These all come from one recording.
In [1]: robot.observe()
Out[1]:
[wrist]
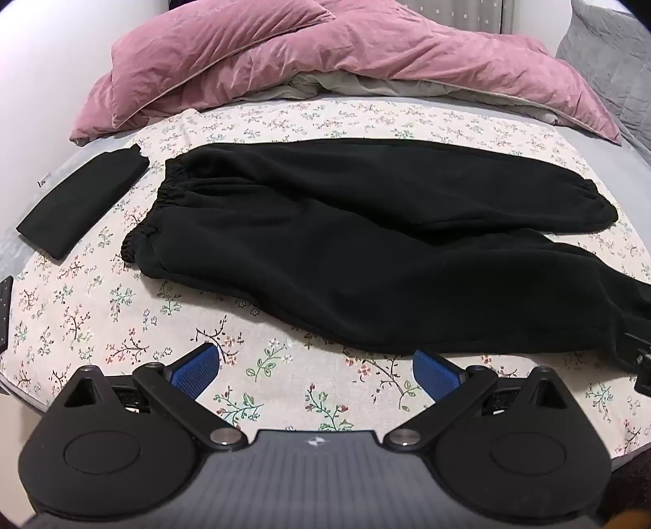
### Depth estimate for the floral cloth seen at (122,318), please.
0.292 m or so.

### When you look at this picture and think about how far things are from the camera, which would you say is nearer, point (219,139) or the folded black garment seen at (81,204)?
The folded black garment seen at (81,204) is nearer.

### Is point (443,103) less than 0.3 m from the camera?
nope

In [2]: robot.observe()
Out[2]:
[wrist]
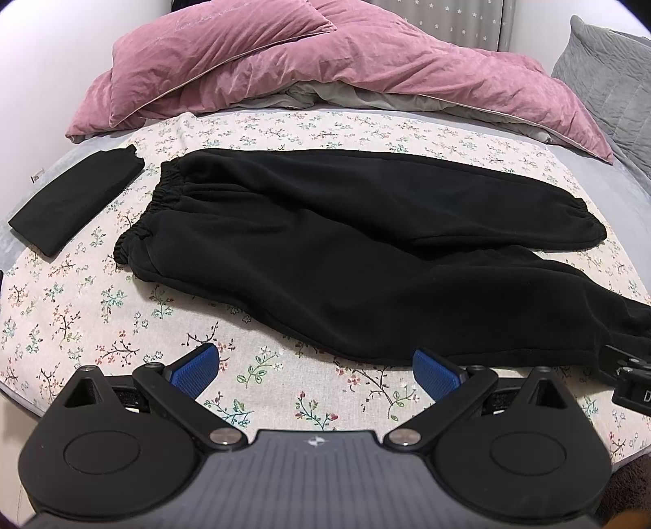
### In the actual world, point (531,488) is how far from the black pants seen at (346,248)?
0.274 m or so.

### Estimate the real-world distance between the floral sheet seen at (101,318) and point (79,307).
My estimate is 0.049 m.

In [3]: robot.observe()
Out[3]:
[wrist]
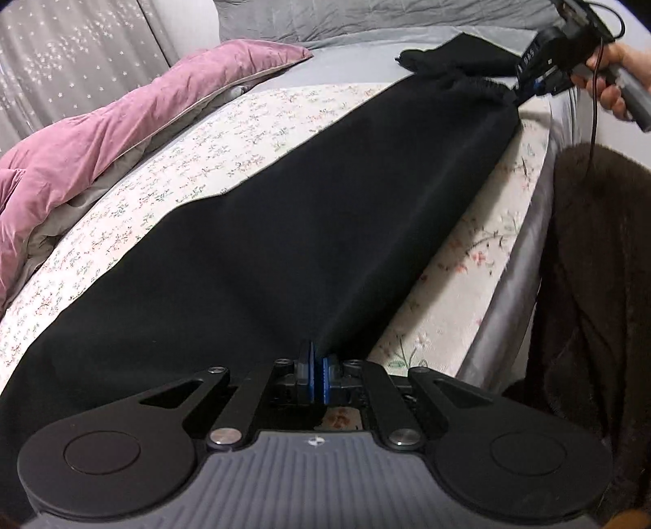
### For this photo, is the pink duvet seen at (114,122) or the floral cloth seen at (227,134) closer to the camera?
The floral cloth is closest.

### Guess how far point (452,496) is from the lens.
Its depth is about 0.040 m.

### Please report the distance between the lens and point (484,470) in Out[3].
It's 0.043 m away.

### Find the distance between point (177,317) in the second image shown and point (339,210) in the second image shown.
Roughly 0.210 m.

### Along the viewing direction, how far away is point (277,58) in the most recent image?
The camera is 0.824 m from point (277,58) in the most recent image.

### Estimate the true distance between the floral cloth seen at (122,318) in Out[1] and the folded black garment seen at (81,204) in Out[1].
Around 0.294 m.

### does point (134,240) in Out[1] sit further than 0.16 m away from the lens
yep

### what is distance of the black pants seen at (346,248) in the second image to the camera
Roughly 0.300 m from the viewpoint.

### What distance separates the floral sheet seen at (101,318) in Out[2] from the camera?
0.284 m.

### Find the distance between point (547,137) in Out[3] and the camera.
It's about 0.234 m away.

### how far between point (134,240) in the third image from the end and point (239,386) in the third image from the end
Looks like 0.230 m.

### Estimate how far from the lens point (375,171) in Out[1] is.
That's 0.331 m.

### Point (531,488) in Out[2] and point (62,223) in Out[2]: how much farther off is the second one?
Roughly 0.326 m farther from the camera.

